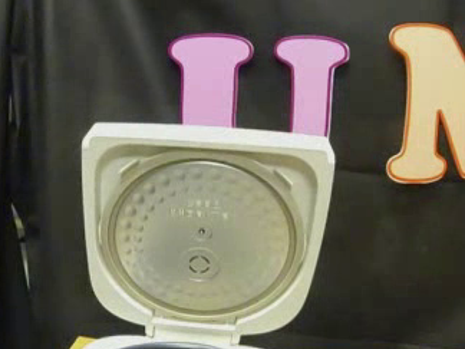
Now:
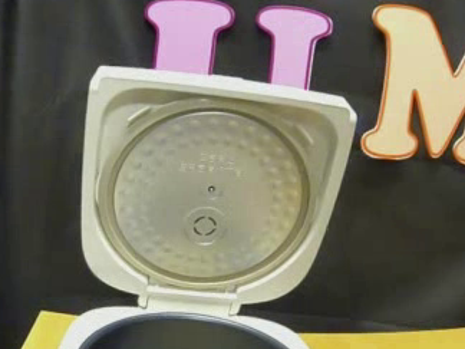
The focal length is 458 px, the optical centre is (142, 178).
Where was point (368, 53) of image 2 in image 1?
[388, 76]
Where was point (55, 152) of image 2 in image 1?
hidden
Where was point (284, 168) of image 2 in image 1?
[269, 210]
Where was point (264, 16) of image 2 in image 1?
[282, 47]
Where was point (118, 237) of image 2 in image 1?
[123, 276]
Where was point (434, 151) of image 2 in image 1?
[464, 172]
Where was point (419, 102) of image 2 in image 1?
[445, 123]
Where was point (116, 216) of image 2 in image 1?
[120, 257]
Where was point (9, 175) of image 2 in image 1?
[48, 214]
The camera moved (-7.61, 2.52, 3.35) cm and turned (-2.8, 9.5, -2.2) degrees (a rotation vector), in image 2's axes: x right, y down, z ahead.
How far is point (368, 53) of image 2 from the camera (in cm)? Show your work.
Match in image 1: (388, 76)
Lens distortion: too large to triangulate
Depth ≈ 65.8 cm
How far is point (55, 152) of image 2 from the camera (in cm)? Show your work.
Match in image 1: hidden, so can't triangulate
Depth ≈ 71.1 cm
